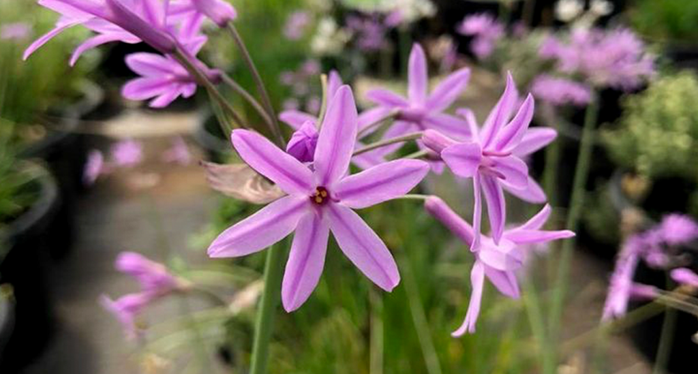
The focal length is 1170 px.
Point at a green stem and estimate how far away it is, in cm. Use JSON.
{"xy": [260, 84], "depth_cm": 17.9}
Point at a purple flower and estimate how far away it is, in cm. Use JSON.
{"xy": [319, 205], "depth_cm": 15.5}
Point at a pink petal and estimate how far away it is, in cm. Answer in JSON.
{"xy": [261, 228], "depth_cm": 15.1}
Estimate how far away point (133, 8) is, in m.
0.17
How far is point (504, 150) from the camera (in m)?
0.16
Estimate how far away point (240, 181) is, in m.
0.17
